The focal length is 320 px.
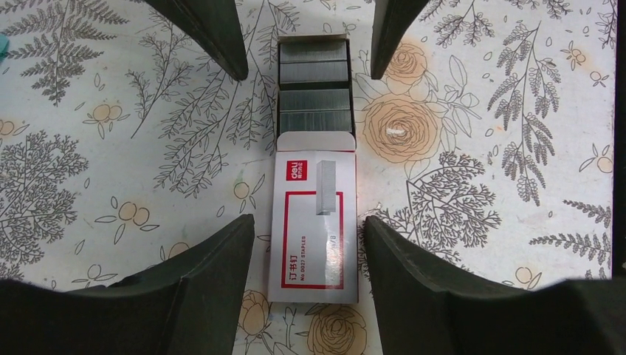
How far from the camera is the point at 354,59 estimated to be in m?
0.180

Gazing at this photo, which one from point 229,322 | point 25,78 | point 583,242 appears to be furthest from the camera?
point 25,78

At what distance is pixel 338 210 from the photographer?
144mm

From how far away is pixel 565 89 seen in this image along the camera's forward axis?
17.1cm

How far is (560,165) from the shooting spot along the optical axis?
0.159 meters

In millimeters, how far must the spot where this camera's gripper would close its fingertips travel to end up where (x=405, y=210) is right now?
47

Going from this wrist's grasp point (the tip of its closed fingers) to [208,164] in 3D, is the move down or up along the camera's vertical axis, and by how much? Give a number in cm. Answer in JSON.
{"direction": "up", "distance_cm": 2.7}

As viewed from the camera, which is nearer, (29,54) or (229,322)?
(229,322)

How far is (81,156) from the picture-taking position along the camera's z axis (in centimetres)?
16.8

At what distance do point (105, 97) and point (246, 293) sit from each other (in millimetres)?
136

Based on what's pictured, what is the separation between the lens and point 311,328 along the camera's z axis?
141mm

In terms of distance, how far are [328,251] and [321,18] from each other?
13.8cm

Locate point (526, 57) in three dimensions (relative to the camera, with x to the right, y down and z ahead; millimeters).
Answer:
(120, -70, 177)

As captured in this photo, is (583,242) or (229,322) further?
(583,242)

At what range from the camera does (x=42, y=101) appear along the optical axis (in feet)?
0.584

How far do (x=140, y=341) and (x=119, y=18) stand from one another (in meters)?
0.208

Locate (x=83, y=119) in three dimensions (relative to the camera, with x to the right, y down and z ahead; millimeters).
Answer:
(-128, -34, 174)

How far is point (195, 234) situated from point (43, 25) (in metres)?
0.167

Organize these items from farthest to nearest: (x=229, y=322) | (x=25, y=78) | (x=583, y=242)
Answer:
1. (x=25, y=78)
2. (x=583, y=242)
3. (x=229, y=322)

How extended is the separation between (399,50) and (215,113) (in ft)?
0.358

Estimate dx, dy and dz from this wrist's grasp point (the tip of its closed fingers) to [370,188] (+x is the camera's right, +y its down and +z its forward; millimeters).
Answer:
(30, -15, 9)

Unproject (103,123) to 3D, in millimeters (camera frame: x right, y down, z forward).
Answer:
(-116, -32, 173)

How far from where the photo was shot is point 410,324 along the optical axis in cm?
8.2

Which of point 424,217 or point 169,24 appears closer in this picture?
point 424,217

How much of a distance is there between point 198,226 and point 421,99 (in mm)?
134

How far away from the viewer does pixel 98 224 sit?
0.157 m

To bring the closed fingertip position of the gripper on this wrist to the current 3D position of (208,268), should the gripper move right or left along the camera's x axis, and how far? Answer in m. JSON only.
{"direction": "left", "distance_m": 0.027}
